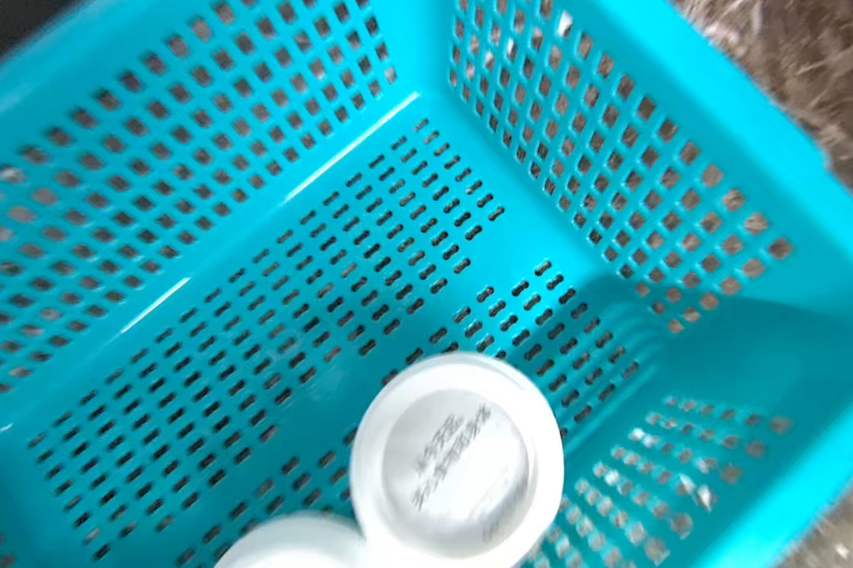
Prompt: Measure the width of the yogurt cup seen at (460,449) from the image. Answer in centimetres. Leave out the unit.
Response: 6.8

